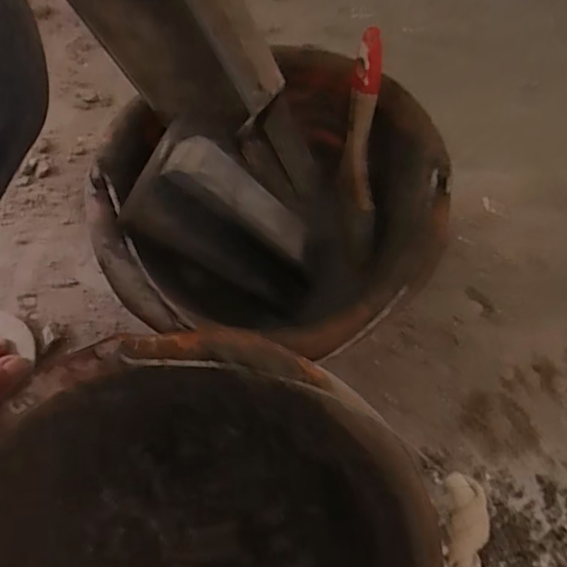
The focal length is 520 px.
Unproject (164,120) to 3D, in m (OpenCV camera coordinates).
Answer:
(-0.084, -0.115, 0.366)

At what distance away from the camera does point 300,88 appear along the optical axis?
41.8cm

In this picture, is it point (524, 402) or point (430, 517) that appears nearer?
point (430, 517)

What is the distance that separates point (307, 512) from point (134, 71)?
322mm

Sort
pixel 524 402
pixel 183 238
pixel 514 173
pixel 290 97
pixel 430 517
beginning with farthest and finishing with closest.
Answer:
pixel 514 173 → pixel 524 402 → pixel 290 97 → pixel 183 238 → pixel 430 517

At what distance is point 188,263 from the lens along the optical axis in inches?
14.05

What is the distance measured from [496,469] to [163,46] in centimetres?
41.5

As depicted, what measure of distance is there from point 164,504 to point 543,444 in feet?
1.047

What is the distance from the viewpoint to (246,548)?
0.369 m

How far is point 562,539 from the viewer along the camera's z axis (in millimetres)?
413

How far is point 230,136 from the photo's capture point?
38.5cm

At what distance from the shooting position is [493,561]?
0.406 metres

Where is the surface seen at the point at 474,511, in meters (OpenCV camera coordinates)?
(0.084, 0.100, 0.227)

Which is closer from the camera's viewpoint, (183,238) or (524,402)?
(183,238)

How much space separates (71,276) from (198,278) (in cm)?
19.8

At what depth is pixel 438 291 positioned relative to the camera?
50.5 centimetres

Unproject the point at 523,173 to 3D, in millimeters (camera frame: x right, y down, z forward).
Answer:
(274, -126, 592)

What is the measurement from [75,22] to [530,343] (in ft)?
2.100

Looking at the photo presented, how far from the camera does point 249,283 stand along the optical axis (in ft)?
1.248

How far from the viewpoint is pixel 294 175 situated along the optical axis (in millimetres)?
451

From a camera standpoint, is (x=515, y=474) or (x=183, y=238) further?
(x=515, y=474)

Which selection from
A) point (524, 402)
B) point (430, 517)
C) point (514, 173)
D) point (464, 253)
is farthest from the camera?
point (514, 173)

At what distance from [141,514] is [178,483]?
0.034 m
